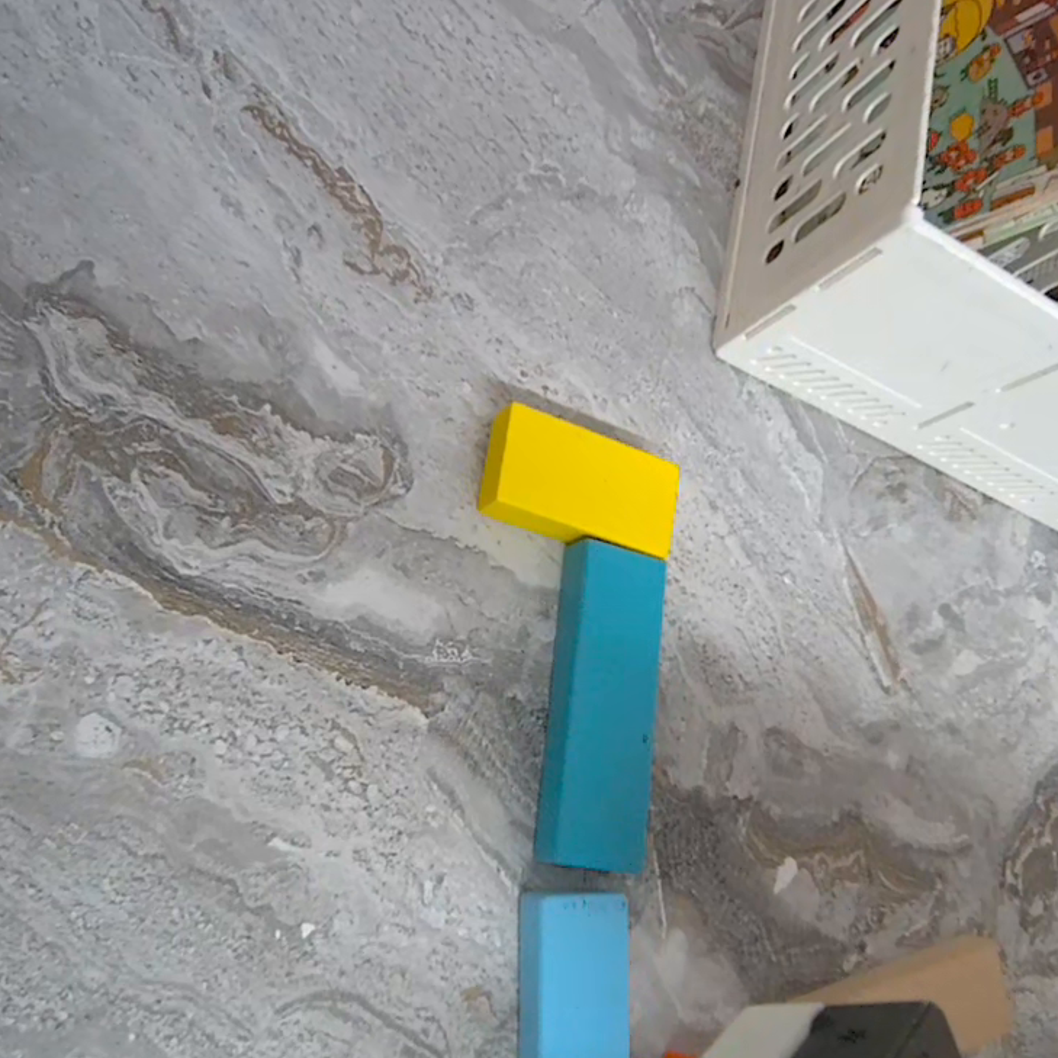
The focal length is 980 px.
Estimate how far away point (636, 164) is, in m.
0.340
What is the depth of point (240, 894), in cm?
24.7
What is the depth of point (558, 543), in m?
0.302
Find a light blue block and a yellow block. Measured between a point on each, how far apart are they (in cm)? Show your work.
Light blue block: at (573, 1003), depth ≈ 26.7 cm
Yellow block: at (578, 478), depth ≈ 29.2 cm
Gap in the image plane ≈ 13.7 cm
Depth gap = 29.2 - 26.7 = 2.5 cm
Distance = √(gap in the image plane² + depth gap²) = √(13.7² + 2.5²) = 13.9 cm
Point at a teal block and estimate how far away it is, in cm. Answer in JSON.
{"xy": [604, 711], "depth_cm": 28.4}
